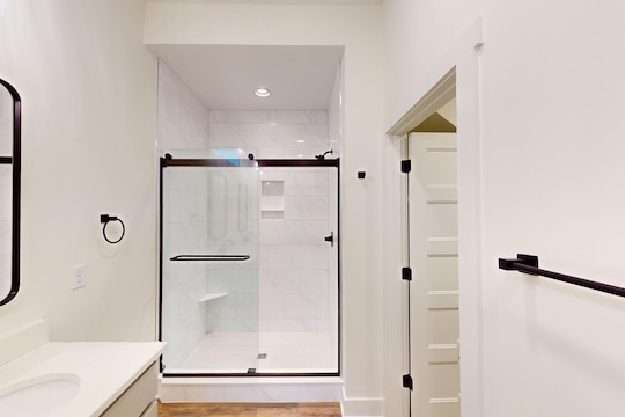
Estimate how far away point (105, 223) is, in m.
1.80
